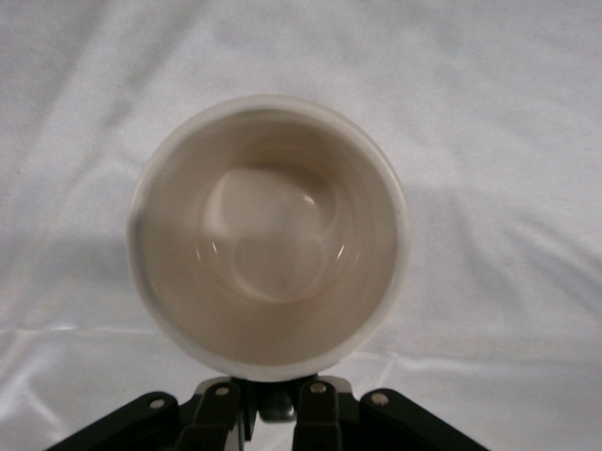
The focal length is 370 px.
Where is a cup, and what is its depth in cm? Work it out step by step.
Position in the image: (268, 225)
Opposite edges: (182, 124), (355, 348)
Apparent size = sqrt((355 - 182)^2 + (348 - 124)^2) = 283 px
Actual size: about 12.5 cm
Distance = focal length * actual size / apparent size = 370 * 12.5 / 283 = 16.3 cm
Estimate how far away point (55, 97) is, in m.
0.231
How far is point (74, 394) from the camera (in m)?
0.233
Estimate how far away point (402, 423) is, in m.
0.098
